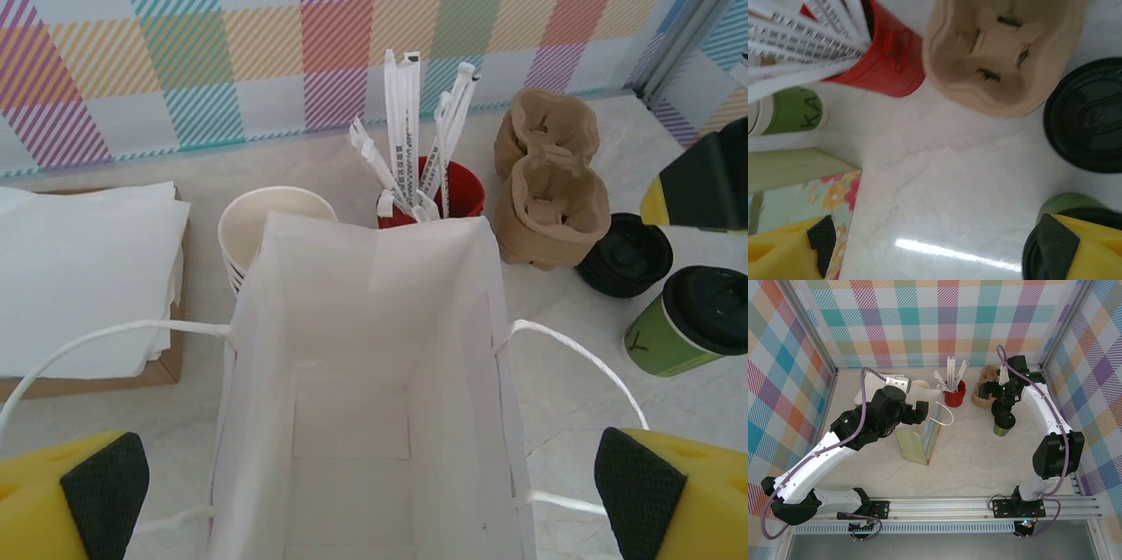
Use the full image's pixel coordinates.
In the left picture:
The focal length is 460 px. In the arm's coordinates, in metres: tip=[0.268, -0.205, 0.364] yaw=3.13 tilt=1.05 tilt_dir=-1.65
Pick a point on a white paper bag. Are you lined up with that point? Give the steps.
White paper bag: pixel (374, 383)
Spot straight below the gripper: (323, 556)
Gap right in the picture ≈ 0.044 m
Gap up in the picture ≈ 0.150 m
Picture right, in the arm's axes = (cos(yaw), sin(yaw)) = (cos(3.13), sin(3.13)) = (-1.000, 0.012)
Picture up, in the arm's axes = (-sin(yaw), cos(yaw)) = (-0.012, -1.000)
Move = gap right * picture right + gap up * picture up = 0.044 * (-1.000, 0.012) + 0.150 * (-0.012, -1.000) = (-0.046, -0.149) m
New position = tip + move = (0.268, -0.205) + (-0.046, -0.149) = (0.222, -0.354) m
Distance to move = sqrt((-0.046)^2 + (-0.149)^2) = 0.156 m
Lined up (within 0.02 m)? 0.156 >= 0.02, so no
